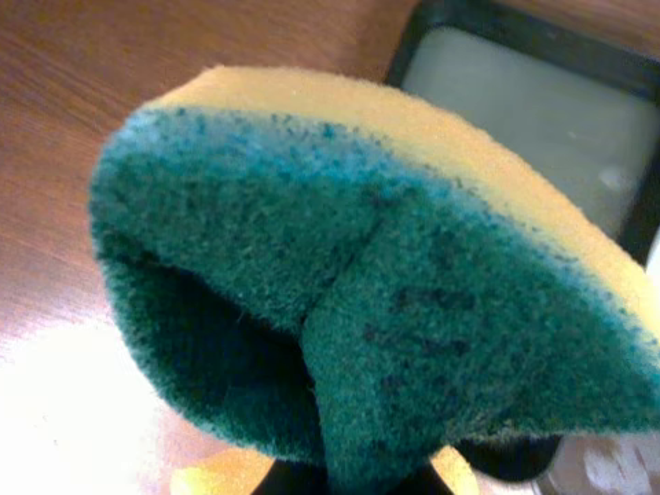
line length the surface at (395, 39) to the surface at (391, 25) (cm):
1.0
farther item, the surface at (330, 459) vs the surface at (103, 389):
surface at (103, 389)
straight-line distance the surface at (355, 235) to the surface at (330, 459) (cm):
3.1
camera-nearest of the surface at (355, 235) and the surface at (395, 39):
surface at (355, 235)
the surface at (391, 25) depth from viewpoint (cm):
31.5
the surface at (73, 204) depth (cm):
35.4
